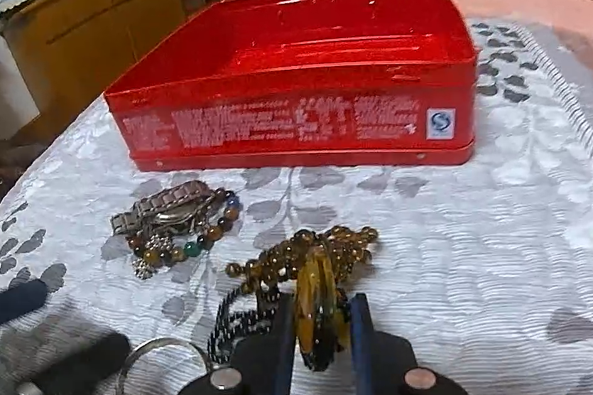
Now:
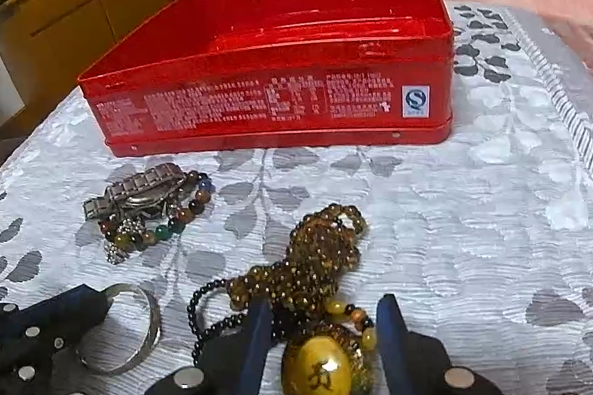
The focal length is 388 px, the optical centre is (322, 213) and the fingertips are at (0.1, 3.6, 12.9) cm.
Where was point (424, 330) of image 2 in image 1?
[450, 347]
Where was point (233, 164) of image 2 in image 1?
[260, 182]
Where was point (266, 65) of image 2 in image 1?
[294, 86]
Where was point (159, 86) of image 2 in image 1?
[186, 104]
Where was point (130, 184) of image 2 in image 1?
[158, 200]
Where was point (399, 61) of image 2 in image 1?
[425, 84]
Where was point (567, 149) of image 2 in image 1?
[585, 170]
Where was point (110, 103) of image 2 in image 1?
[137, 119]
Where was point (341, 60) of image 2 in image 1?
[368, 82]
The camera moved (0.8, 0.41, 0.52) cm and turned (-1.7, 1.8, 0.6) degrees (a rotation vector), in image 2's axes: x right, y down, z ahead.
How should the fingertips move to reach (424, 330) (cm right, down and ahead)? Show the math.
Same point in image 1: (450, 347)
Lens distortion: too large to triangulate
Estimated depth ≈ 14.1 cm
Right of the camera ≈ 4.0 cm
Down from the camera ≈ 4.5 cm
From the fingertips = (right, down, depth) − fingertips = (4.0, 4.5, 14.1) − (0.1, 3.6, 12.9) = (3.9, 0.9, 1.2) cm
Between the fingers? maybe
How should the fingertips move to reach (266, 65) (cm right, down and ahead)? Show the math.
Same point in image 1: (294, 86)
Lens distortion: too large to triangulate
Estimated depth ≈ 19.4 cm
Right of the camera ≈ -3.0 cm
Down from the camera ≈ -7.9 cm
From the fingertips = (right, down, depth) − fingertips = (-3.0, -7.9, 19.4) − (0.1, 3.6, 12.9) = (-3.1, -11.5, 6.5) cm
Between the fingers? no
